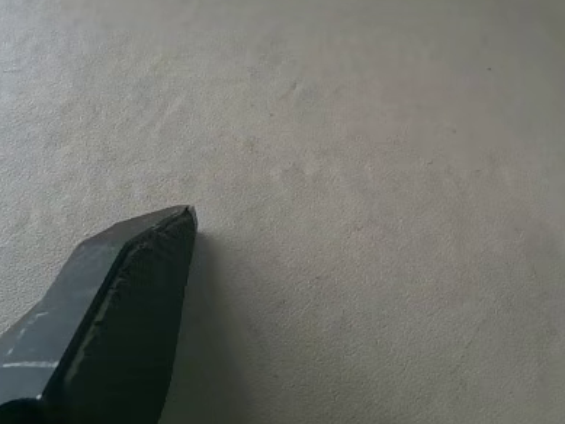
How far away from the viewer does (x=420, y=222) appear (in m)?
0.110

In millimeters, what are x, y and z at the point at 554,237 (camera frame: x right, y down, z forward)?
(54, 5, 109)

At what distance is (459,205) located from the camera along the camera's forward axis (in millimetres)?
113

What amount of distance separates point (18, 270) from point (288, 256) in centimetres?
4.6

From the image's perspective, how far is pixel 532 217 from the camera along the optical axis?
0.112 meters

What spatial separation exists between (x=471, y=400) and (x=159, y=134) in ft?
0.254

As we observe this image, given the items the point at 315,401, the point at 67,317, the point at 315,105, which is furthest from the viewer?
the point at 315,105

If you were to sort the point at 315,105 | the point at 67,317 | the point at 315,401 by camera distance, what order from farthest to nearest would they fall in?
the point at 315,105 → the point at 315,401 → the point at 67,317

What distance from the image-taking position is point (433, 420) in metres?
0.089

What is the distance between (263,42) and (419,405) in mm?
86

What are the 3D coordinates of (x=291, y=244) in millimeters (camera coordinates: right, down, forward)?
(2, 6, 106)

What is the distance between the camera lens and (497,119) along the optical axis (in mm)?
125

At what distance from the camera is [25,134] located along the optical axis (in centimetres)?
11.7

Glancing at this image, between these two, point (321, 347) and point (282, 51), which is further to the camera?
point (282, 51)

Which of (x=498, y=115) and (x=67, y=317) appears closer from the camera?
(x=67, y=317)

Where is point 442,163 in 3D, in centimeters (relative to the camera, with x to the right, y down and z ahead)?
(3.4, -1.0, 11.8)

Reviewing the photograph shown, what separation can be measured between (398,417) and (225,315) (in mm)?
33

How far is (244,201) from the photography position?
4.39 inches

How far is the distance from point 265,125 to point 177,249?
42mm

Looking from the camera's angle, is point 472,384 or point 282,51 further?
point 282,51

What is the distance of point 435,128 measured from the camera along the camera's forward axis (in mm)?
123

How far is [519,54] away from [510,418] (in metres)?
0.090

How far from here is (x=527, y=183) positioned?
116 millimetres
